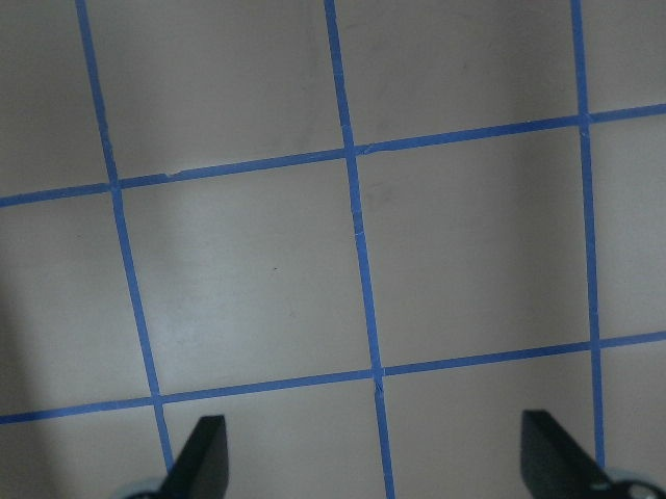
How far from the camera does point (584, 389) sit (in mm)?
519

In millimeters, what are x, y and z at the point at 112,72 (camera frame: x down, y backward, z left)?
(-177, -476, 219)

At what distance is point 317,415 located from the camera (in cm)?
52.5

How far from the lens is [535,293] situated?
0.504m

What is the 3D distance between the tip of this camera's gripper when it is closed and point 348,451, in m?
0.404

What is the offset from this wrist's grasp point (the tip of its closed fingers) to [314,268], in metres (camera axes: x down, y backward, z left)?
(-0.040, -0.342, 0.033)

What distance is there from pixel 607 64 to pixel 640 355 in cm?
30.3

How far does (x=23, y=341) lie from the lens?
20.19 inches

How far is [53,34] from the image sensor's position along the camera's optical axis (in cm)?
47.2

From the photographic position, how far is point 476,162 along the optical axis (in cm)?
48.6

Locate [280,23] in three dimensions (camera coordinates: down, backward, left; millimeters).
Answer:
(-221, -468, 52)

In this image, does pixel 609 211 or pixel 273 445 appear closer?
pixel 609 211

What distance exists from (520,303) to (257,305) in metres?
0.276

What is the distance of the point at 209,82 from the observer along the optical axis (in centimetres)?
47.7

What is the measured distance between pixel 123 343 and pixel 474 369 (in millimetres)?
375

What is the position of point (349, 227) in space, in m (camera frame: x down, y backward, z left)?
(-0.025, -0.496, -0.015)

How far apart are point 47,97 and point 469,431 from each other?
0.560m

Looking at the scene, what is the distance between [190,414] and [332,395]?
0.155 metres

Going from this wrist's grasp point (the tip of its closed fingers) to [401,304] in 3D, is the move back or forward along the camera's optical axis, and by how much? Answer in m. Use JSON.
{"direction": "forward", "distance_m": 0.346}

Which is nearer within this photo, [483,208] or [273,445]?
[483,208]

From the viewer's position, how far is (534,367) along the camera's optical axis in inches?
20.31

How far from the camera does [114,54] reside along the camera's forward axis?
47.4cm

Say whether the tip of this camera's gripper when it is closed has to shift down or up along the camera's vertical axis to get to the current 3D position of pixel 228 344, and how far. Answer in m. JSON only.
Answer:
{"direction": "down", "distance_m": 0.042}

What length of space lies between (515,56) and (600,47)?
0.084 m
